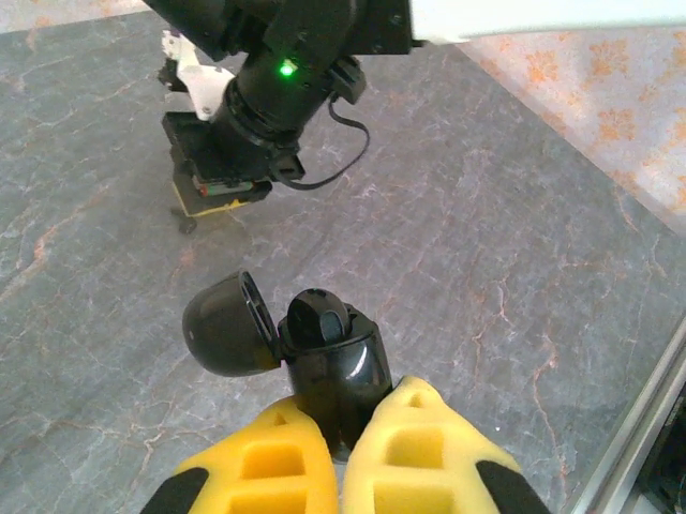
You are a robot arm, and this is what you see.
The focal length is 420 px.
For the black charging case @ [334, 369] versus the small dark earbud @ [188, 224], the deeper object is the small dark earbud.
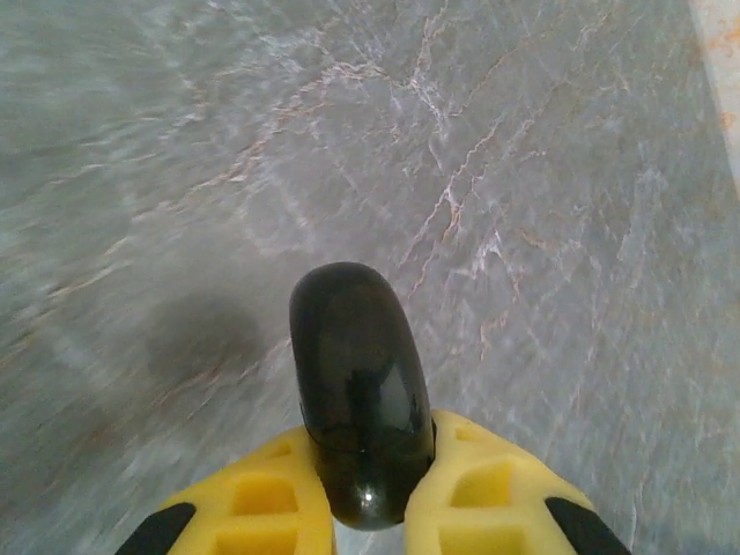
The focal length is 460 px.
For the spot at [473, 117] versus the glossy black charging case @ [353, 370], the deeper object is the spot at [473, 117].
